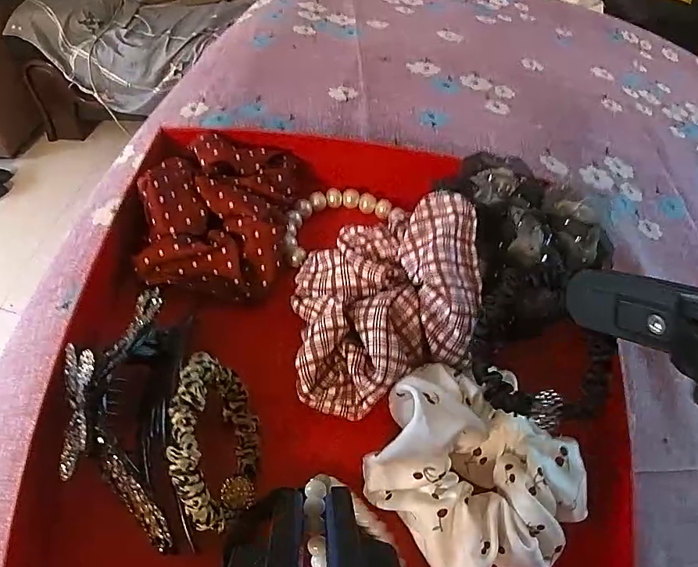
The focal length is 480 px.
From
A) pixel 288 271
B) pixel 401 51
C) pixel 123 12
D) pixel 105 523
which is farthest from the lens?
pixel 123 12

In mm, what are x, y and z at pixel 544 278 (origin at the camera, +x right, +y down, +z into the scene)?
(80, -5, 186)

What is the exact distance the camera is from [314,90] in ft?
1.102

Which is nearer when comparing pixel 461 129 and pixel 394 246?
pixel 394 246

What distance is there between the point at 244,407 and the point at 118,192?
6.44 inches

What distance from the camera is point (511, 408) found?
169 millimetres

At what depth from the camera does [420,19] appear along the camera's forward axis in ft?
1.435

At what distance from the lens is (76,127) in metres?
1.442

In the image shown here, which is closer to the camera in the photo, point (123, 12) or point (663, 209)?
point (663, 209)

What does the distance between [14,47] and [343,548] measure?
69.25 inches

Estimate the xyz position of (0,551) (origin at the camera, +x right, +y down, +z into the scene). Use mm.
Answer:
(-149, 107, 140)

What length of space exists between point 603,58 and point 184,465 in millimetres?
563

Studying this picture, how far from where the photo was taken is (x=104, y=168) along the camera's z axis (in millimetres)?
1399

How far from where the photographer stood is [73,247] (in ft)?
0.780

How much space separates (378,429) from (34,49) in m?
1.650

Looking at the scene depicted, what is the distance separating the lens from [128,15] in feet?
3.986

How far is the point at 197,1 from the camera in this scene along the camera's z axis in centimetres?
123.1

